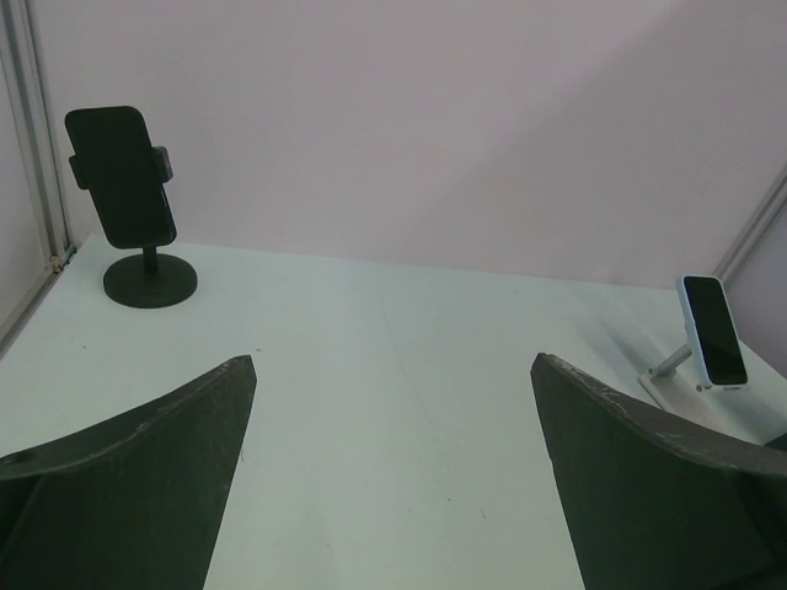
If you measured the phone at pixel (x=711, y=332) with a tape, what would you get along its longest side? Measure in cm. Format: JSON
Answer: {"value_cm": 14.8}
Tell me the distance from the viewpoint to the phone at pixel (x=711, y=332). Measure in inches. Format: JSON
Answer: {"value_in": 24.1}
